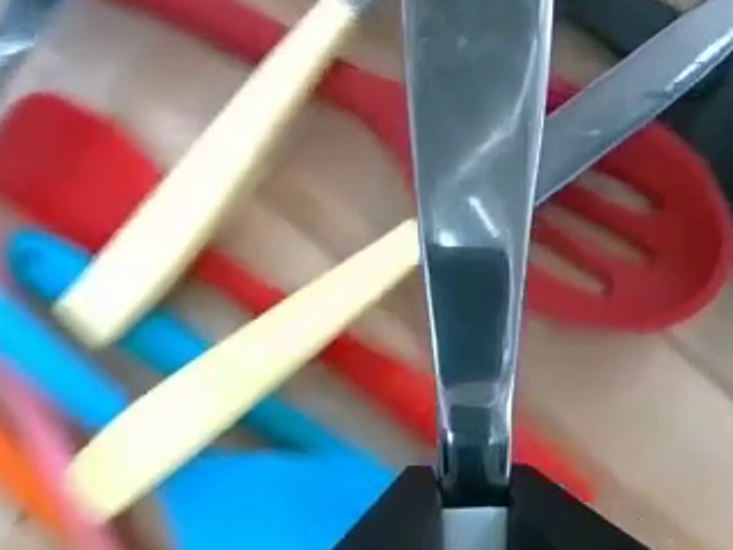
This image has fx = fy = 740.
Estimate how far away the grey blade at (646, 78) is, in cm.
17.3
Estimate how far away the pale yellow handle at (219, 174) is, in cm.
17.7
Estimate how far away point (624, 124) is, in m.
0.180
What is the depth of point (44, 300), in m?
0.218
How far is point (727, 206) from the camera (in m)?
0.177
